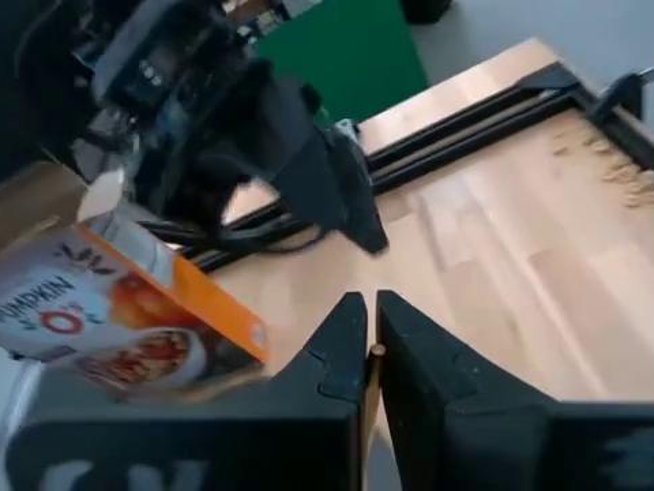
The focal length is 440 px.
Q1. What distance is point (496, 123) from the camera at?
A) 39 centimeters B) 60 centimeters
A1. B

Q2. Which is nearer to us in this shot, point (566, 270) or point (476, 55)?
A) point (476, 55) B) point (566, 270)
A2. B

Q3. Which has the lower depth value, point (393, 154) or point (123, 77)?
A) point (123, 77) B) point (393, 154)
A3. A

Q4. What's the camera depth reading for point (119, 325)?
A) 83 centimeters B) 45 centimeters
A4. B

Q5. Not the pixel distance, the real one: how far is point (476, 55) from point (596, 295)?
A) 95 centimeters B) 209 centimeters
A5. B

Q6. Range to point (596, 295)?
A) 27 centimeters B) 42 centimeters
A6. B

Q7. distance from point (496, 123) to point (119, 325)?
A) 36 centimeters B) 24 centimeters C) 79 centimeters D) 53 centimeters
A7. D

